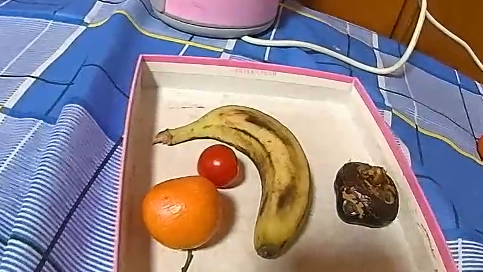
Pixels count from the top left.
If the small red tomato @ (216, 163) were exchanged with the dark wrinkled fruit @ (365, 188), would the small red tomato @ (216, 163) have to travel rightward in the camera's view?
Answer: Yes
Suppose the dark wrinkled fruit @ (365, 188) was accidentally set down in the banana's spot. To return it, should it go left or right in this view?
Answer: Right
A scanner reads this picture one horizontal line at a time, beginning with the top line. Which of the small red tomato @ (216, 163) or the orange fruit @ (182, 210) does it reach first?
Answer: The small red tomato
